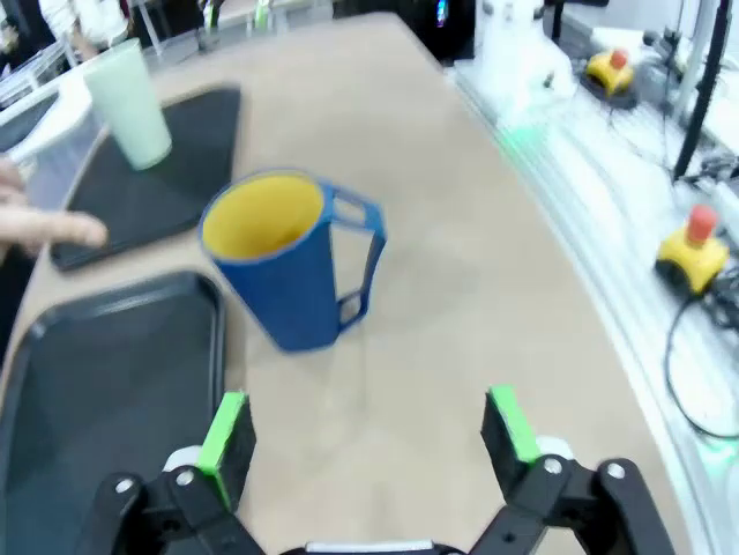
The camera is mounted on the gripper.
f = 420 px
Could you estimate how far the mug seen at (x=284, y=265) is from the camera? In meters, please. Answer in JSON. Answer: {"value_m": 0.216}
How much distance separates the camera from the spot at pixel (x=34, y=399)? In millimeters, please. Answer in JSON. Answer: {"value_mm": 297}
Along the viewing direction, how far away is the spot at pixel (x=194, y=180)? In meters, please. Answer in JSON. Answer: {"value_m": 0.454}
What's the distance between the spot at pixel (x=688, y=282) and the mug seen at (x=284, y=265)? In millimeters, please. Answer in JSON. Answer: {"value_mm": 489}
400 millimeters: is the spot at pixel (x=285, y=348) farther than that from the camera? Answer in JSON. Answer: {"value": false}
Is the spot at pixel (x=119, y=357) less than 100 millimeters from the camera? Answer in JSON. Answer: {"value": false}
